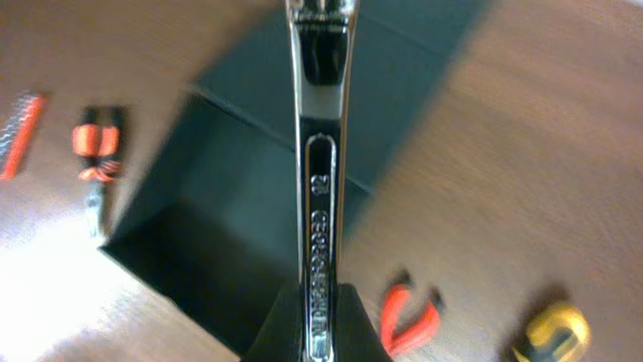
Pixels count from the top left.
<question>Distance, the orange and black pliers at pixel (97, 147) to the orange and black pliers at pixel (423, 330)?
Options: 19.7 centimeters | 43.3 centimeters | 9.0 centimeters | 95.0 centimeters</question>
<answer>43.3 centimeters</answer>
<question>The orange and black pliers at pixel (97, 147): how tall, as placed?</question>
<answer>1.7 centimeters.</answer>
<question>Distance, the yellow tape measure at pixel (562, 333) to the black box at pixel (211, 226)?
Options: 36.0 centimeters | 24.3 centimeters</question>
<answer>36.0 centimeters</answer>
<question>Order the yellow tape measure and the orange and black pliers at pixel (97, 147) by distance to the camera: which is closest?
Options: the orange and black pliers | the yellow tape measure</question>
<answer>the yellow tape measure</answer>
